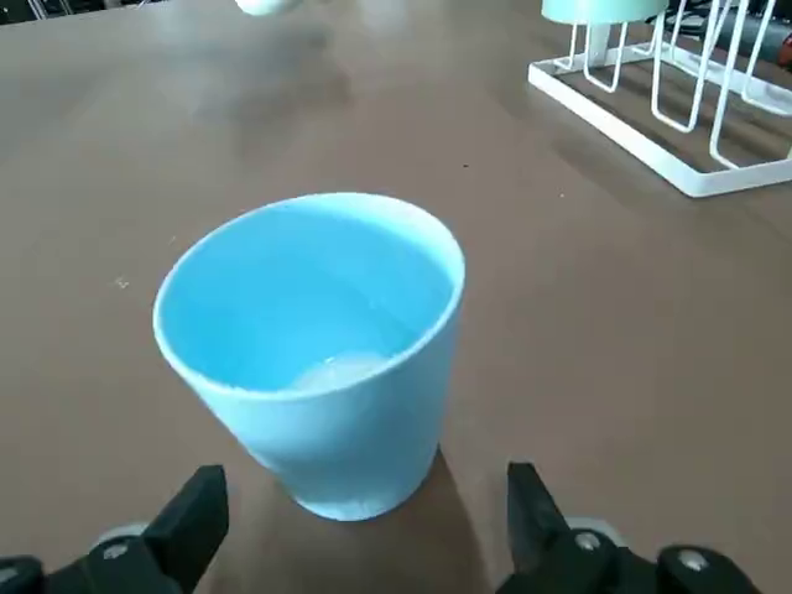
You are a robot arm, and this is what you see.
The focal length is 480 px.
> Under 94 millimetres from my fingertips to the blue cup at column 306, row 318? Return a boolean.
True
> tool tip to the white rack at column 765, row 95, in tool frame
Right by 273 millimetres, then up by 178 millimetres, then forward by 212 millimetres.
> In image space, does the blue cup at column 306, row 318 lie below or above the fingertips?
Above.
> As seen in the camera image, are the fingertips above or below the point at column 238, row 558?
Above.
